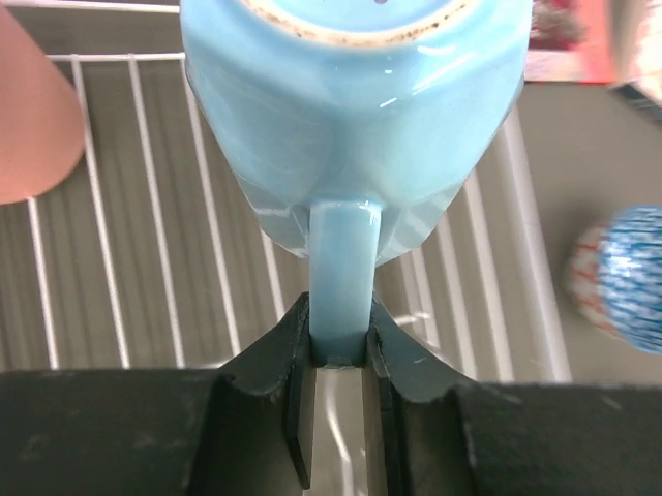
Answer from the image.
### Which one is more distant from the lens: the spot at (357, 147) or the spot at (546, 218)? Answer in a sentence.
The spot at (546, 218) is farther.

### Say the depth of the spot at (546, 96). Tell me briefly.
37.0cm, roughly.

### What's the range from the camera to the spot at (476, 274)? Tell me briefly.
Somewhere near 32.4cm.

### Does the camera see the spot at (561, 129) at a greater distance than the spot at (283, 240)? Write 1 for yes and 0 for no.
1

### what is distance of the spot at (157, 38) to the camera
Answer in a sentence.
It's roughly 25.7cm from the lens.

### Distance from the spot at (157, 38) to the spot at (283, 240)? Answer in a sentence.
They're about 21.9cm apart.

